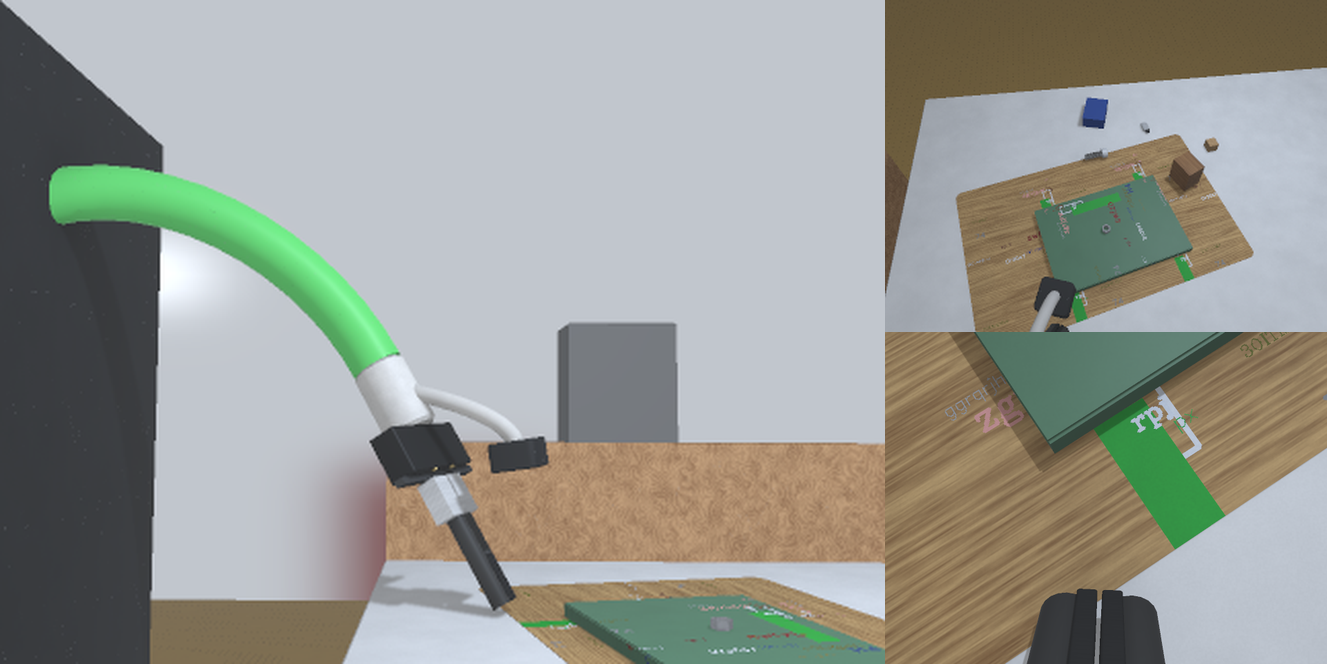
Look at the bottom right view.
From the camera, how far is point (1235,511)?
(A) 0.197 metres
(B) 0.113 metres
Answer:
(B) 0.113 metres
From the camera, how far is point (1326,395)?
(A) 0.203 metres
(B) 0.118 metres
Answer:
(B) 0.118 metres
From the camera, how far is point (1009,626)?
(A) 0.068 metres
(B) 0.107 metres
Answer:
(B) 0.107 metres
